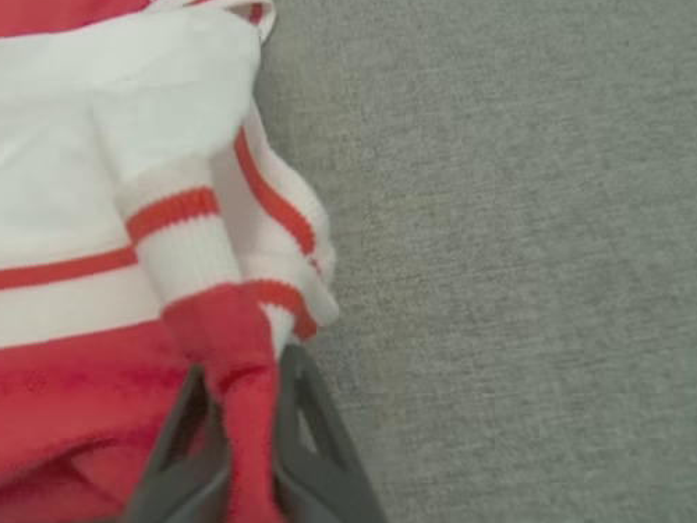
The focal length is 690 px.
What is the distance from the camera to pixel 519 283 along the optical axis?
0.145 m

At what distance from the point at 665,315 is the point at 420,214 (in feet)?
0.167

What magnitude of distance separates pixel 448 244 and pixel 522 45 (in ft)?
0.231

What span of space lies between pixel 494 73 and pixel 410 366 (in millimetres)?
88

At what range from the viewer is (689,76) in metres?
0.182

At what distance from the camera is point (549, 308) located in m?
0.141

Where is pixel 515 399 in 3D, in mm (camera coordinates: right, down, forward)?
(30, 25, 130)

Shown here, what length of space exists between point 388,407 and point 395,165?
62 millimetres

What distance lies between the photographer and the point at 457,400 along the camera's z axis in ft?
0.426

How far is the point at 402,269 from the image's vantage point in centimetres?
14.8

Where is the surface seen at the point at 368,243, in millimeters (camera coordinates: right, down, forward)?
(4, -4, 152)

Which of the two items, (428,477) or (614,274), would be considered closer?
(428,477)

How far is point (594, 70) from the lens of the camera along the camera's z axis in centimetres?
18.4

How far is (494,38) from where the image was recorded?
194mm

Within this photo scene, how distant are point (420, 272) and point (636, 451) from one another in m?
0.051

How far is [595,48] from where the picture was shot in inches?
7.48

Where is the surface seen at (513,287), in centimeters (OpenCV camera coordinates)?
(3.2, 0.6, 14.4)

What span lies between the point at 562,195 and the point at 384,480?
2.96 inches

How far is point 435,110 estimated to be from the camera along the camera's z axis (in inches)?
6.97
